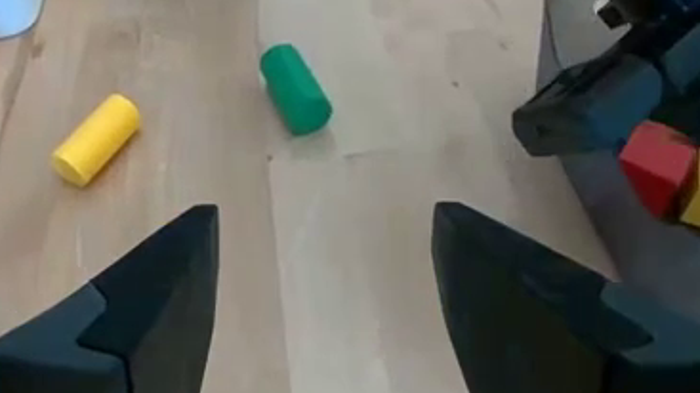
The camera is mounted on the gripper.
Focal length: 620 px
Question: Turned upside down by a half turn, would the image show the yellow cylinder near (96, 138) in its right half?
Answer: Yes

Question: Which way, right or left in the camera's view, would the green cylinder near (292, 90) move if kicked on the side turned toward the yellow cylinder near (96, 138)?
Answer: Right

